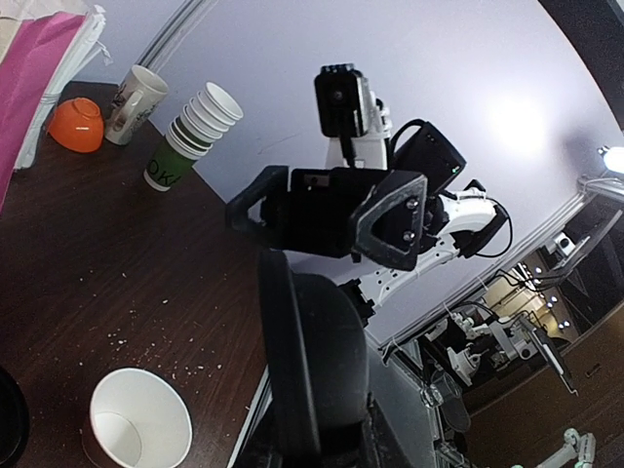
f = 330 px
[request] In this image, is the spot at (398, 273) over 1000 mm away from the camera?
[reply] no
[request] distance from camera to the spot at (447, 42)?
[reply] 612 mm
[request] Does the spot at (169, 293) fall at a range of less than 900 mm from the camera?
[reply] yes
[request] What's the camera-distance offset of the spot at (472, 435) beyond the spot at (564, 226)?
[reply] 1668 mm
